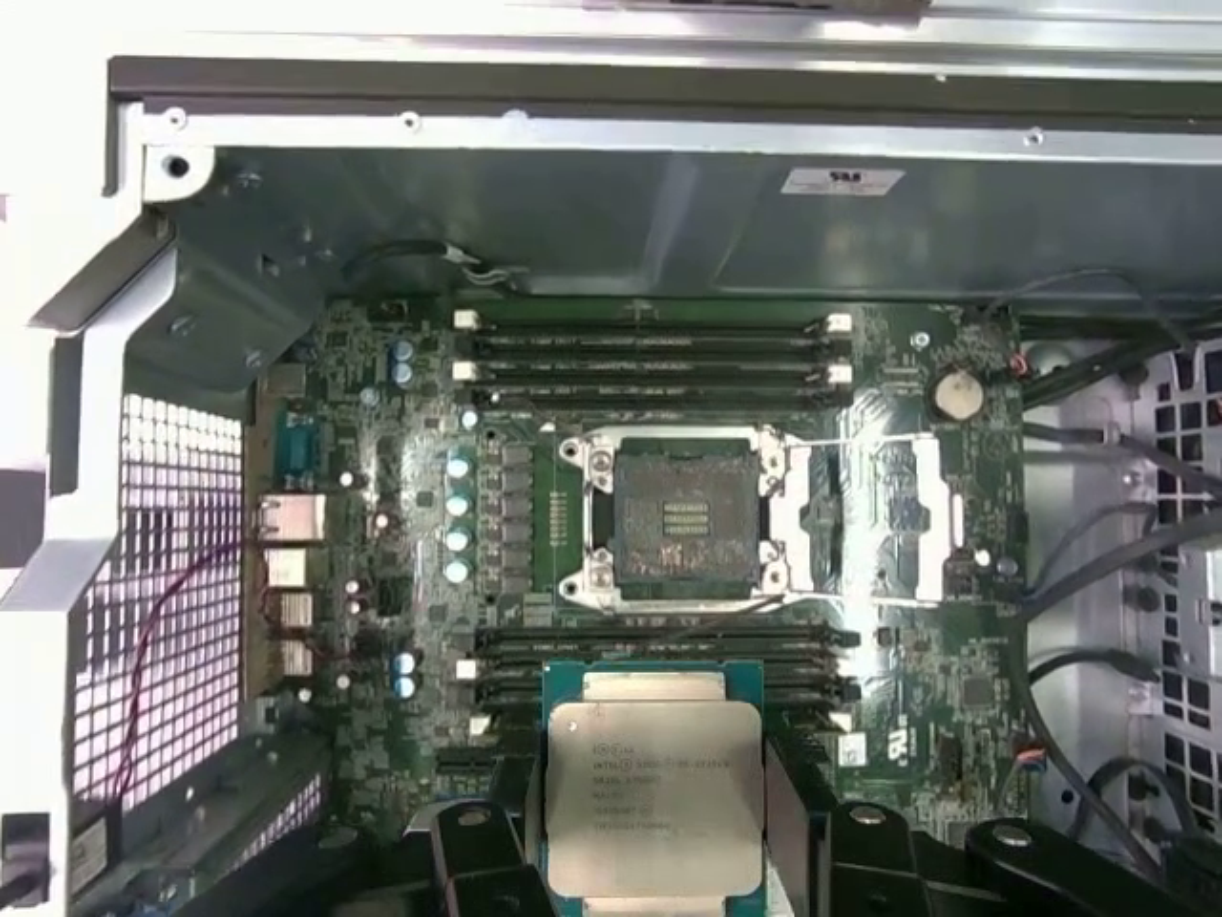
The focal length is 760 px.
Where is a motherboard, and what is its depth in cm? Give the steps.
Pixel: (516, 486)
Endpoints: (265, 564), (1023, 572)
Size in the image = sqrt((1023 - 265)**2 + (572 - 564)**2) = 758 px
True size ~ 30.2 cm
Distance from the camera = focal length * true size / size in the image = 760 * 30.2 / 758 = 30.3 cm
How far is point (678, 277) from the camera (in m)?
0.292
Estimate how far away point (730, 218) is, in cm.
23.2
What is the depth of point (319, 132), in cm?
16.2
